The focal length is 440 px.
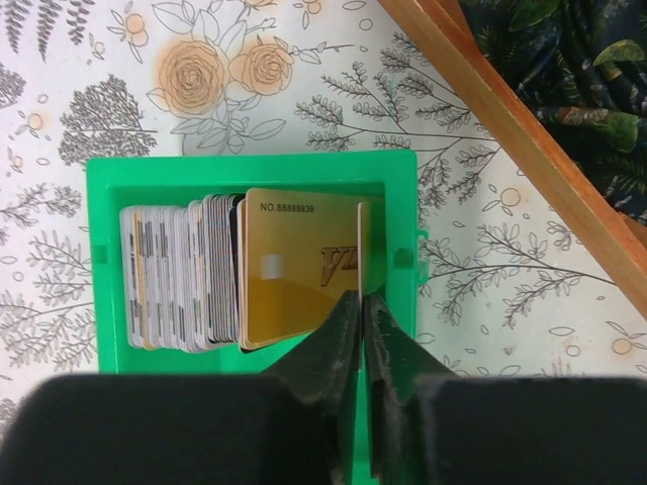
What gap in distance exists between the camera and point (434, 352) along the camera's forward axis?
218 millimetres

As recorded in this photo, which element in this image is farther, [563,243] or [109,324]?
[563,243]

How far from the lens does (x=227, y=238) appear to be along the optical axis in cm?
15.6

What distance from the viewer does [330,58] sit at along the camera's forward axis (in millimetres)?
220

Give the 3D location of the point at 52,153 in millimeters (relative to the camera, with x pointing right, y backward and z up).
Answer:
(-153, -262, 51)

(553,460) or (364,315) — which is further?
(364,315)

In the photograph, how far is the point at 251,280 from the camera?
0.15 metres

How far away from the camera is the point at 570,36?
5.91 inches

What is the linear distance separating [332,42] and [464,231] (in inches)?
4.53

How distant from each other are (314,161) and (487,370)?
14.1 cm

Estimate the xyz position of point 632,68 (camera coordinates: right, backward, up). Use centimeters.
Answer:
(10.0, -13.3, 5.7)

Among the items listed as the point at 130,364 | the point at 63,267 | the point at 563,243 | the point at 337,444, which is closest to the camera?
the point at 337,444

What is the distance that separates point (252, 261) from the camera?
0.15 metres

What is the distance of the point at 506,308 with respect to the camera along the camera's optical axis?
0.683ft

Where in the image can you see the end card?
(362, 243)

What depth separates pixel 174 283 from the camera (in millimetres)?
165

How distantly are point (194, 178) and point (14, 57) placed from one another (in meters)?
0.19

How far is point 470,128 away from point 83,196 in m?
0.21

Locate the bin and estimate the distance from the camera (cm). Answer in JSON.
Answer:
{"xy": [235, 172], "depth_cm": 15.3}
